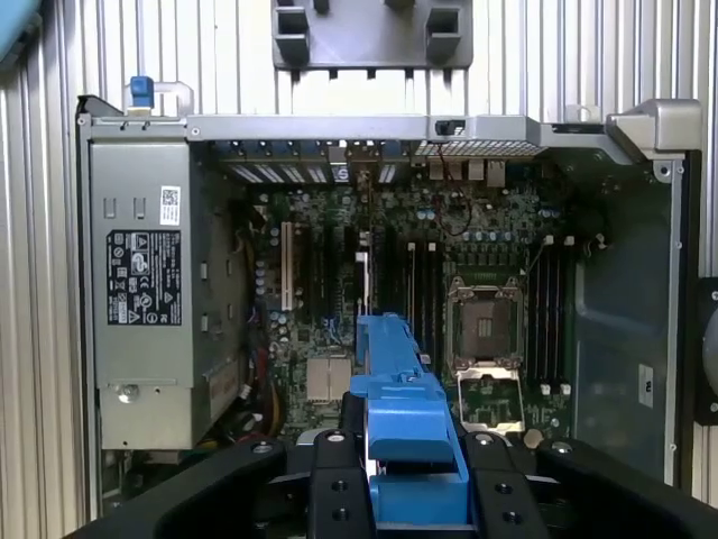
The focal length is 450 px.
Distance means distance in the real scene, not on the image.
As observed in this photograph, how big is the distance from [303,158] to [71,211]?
0.976ft

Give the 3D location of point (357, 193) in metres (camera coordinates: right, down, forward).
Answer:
(-0.001, -0.082, 0.446)

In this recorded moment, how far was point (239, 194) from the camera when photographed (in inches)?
16.16

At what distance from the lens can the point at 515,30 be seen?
0.462 metres

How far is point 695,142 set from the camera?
0.975ft

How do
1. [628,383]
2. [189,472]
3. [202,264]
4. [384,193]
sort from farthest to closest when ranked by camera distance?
[384,193]
[628,383]
[202,264]
[189,472]

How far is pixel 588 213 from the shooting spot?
1.401 feet

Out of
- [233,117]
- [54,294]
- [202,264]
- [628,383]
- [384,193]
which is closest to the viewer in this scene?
[233,117]

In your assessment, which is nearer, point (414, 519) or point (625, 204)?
point (414, 519)

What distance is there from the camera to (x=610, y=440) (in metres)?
0.393

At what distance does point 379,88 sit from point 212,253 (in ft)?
0.832

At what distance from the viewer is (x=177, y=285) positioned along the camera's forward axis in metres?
0.298

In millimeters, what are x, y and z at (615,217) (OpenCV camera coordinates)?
(224, -51, 384)

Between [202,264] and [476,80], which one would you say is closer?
[202,264]

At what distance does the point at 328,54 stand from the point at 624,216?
1.057 feet

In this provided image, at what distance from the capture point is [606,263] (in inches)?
15.79

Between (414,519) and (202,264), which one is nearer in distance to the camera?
(414,519)

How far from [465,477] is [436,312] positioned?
35.0 cm

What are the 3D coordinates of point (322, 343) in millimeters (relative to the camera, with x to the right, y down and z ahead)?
(-36, 68, 450)

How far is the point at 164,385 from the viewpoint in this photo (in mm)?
300

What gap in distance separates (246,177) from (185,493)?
346 mm

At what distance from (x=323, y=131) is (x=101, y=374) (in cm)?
22.1

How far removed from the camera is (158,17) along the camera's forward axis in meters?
0.457
